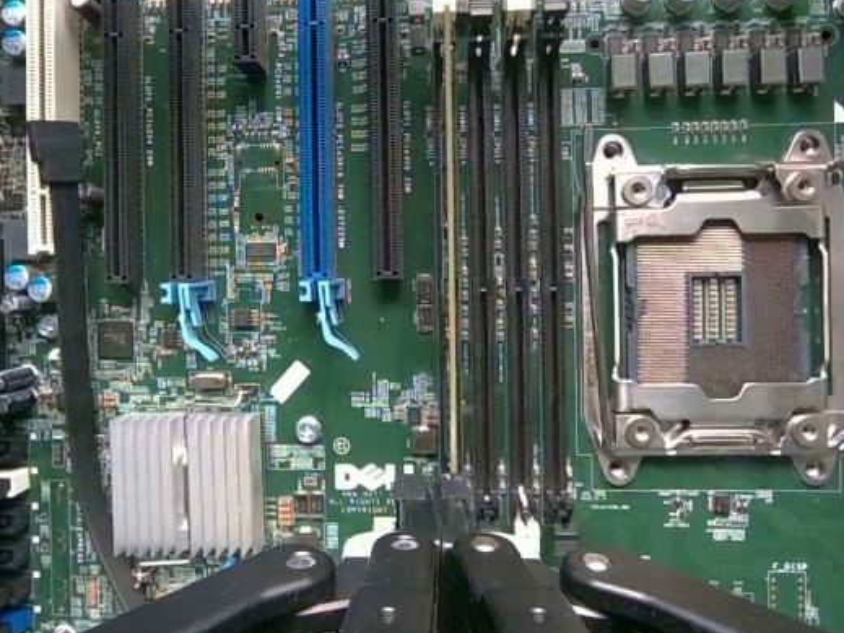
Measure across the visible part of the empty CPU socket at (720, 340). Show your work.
Physical size: about 8.2 cm
Opposite edges: (720, 165), (720, 454)
Size in pixels = 454 - 165 = 289 px
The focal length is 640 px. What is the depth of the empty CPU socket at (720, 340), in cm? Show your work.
Distance = focal length * physical size / size in pixels = 640 * 8.2 / 289 = 18.2 cm
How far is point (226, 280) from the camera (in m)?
0.198
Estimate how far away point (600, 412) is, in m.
0.186
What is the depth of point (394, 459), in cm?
19.4
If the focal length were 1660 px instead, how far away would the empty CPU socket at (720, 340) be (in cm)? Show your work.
Distance = focal length * physical size / size in pixels = 1660 * 8.2 / 289 = 47.1 cm
